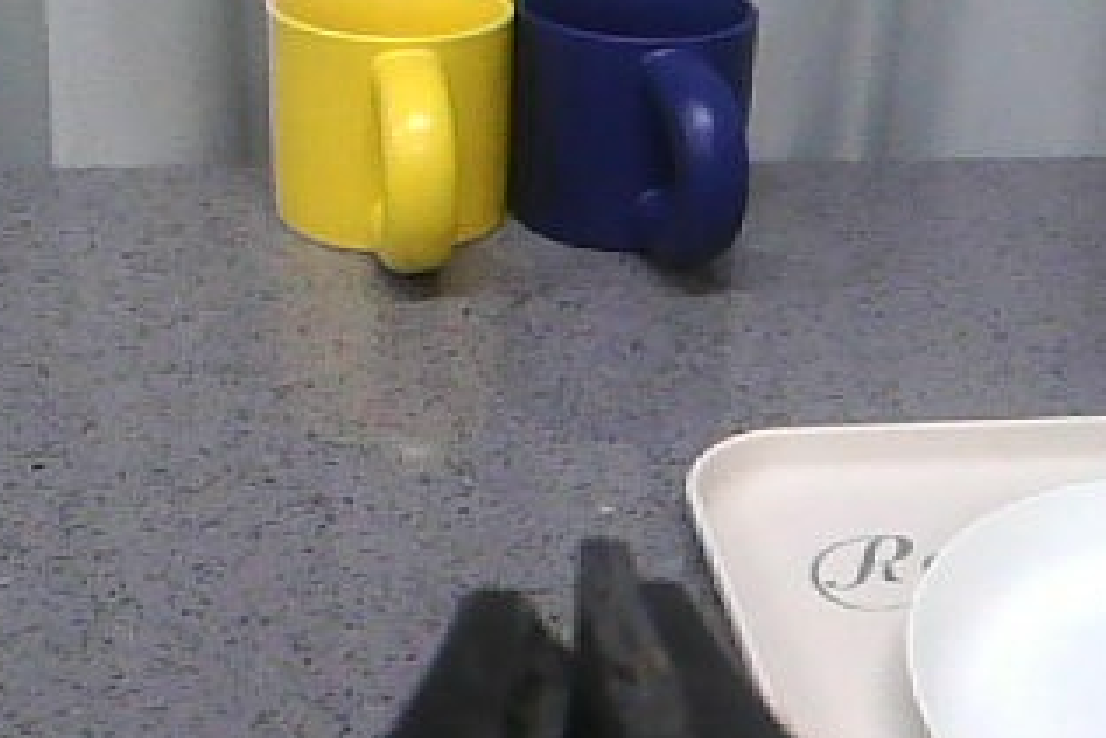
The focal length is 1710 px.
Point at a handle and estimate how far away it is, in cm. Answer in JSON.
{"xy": [411, 232], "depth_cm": 57.4}
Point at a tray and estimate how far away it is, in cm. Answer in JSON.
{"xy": [824, 526], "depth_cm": 46.7}
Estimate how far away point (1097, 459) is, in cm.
50.1
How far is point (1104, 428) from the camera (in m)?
0.50
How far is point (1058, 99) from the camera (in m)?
0.72
